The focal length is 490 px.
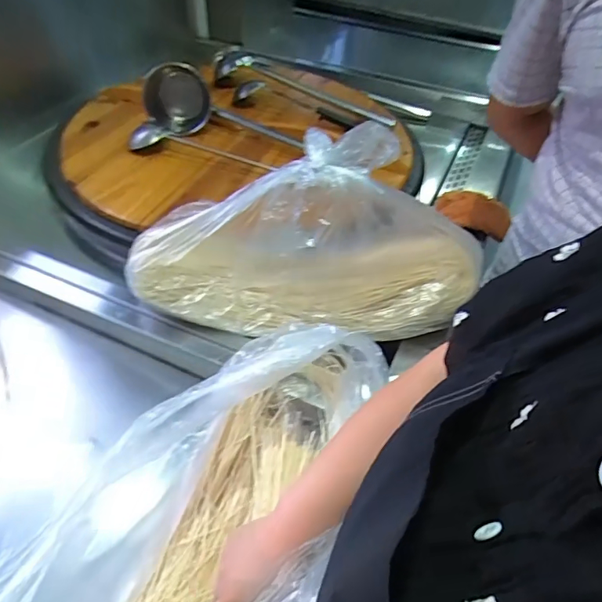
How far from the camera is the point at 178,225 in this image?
723 mm

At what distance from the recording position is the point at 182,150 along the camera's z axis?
3.367 ft

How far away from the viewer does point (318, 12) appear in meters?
1.920

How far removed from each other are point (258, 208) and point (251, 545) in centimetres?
42.1

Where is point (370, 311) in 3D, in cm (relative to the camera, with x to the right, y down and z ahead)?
(10.2, 1.6, 72.4)

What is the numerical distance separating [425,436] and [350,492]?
17.0 centimetres

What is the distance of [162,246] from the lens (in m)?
0.713

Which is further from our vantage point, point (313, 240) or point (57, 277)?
point (57, 277)

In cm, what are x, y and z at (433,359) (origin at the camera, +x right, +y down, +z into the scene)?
(11.7, 5.2, 43.6)

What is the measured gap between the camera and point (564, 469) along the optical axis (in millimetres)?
201

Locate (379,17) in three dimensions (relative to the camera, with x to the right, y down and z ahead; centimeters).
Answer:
(30.1, -108.2, 187.7)

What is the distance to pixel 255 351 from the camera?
1.914ft

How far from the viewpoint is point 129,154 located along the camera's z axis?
0.994 metres

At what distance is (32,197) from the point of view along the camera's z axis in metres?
1.810

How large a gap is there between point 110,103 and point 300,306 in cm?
79.3

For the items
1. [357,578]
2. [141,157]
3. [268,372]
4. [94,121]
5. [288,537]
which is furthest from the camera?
[94,121]

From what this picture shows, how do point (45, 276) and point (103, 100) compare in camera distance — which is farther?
point (103, 100)

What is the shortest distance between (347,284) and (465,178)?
0.637 metres

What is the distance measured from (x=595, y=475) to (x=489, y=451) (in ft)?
0.214

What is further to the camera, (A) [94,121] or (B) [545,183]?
(A) [94,121]

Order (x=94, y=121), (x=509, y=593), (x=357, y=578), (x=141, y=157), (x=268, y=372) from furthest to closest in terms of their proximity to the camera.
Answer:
1. (x=94, y=121)
2. (x=141, y=157)
3. (x=268, y=372)
4. (x=357, y=578)
5. (x=509, y=593)

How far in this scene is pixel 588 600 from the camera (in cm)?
15.5

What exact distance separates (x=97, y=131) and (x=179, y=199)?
340mm
